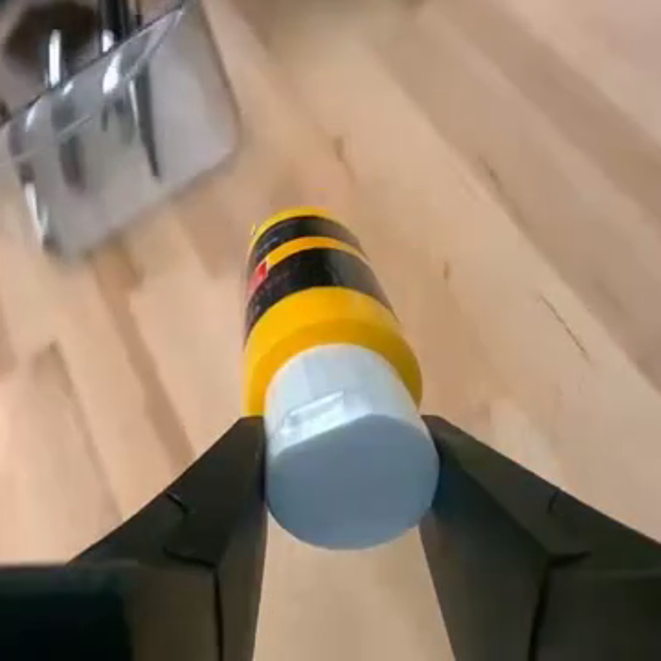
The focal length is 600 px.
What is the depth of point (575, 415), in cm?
23.2
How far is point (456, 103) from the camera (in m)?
0.295
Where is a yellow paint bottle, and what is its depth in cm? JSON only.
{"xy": [331, 368], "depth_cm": 9.4}
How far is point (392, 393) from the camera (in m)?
0.090
